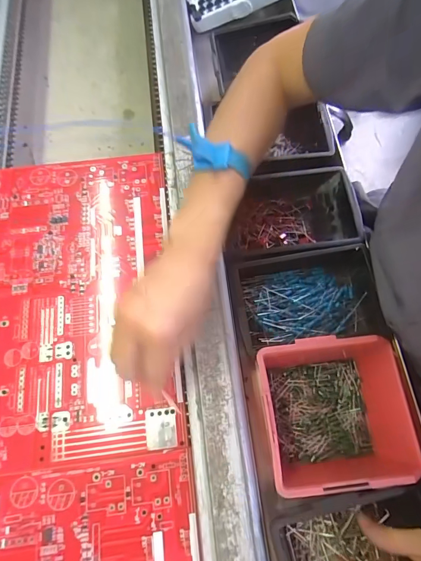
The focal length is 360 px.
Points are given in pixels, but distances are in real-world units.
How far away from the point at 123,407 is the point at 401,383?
26.2 cm

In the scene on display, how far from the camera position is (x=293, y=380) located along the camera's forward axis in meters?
0.38

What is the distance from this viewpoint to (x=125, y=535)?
1.008ft

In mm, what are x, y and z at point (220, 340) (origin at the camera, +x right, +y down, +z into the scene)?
(10, 56, 344)

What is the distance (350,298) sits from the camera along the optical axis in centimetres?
39.6

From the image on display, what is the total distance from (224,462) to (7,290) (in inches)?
10.63

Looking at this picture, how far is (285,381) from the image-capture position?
38.0 centimetres

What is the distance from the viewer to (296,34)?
313 mm

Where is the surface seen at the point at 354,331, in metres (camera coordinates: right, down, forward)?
(0.154, 0.054, 0.390)

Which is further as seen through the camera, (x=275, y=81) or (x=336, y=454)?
(x=336, y=454)

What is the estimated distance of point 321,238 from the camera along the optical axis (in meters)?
0.43

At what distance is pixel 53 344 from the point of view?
1.177 ft

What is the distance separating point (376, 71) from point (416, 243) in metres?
0.12

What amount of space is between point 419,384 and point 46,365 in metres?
0.38

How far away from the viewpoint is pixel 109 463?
0.33m

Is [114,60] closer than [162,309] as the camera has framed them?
No

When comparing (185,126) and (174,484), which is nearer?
(174,484)

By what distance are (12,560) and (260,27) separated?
63.0cm

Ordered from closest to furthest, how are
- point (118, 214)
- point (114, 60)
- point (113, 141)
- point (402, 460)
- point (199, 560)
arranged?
1. point (199, 560)
2. point (402, 460)
3. point (118, 214)
4. point (113, 141)
5. point (114, 60)

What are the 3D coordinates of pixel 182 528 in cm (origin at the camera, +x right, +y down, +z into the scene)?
(-2.3, 20.3, 30.9)

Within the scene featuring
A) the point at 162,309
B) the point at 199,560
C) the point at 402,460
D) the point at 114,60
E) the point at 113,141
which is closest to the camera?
the point at 162,309

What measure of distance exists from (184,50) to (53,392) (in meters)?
0.44

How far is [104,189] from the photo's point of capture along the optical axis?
0.41m
